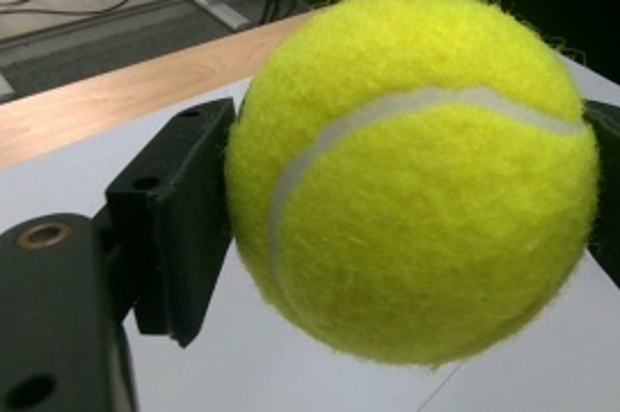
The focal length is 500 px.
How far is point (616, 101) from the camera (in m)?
0.56
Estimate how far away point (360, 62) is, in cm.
7.9
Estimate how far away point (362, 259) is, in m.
0.08
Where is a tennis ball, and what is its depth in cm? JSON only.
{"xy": [412, 170], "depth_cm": 7.5}
